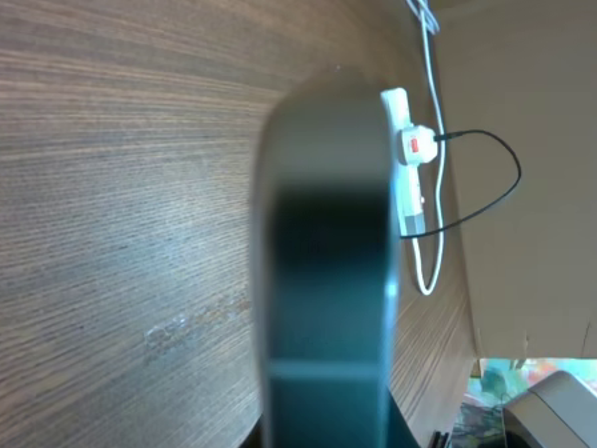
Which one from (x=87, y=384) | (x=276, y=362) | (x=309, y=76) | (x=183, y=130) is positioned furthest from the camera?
(x=309, y=76)

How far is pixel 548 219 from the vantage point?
2.723ft

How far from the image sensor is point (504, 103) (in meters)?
0.83

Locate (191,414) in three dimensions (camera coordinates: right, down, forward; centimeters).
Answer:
(-6.1, 10.8, 25.0)

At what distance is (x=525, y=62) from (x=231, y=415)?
919 mm

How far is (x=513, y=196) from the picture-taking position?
2.807 feet

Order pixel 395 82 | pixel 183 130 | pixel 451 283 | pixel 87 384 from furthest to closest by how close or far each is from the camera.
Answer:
1. pixel 451 283
2. pixel 395 82
3. pixel 183 130
4. pixel 87 384

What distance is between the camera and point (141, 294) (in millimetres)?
233

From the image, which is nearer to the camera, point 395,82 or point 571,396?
point 571,396

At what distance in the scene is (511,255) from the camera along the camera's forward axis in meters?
0.88

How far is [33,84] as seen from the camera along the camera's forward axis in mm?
200

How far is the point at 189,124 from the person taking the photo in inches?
10.86

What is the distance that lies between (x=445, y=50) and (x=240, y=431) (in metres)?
0.94

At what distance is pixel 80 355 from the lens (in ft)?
0.66

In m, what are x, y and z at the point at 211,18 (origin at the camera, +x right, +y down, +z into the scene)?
(-0.059, -0.141, 0.303)

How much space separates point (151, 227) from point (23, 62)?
0.308ft

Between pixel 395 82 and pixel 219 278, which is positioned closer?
pixel 219 278

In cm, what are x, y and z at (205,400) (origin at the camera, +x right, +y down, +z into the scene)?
(-5.4, 10.5, 26.0)

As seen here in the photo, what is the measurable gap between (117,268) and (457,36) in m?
0.85

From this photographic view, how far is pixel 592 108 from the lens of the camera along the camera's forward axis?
756 millimetres

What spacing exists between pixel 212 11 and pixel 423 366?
527mm

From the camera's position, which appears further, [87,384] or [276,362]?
[87,384]

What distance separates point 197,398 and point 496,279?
81.4cm
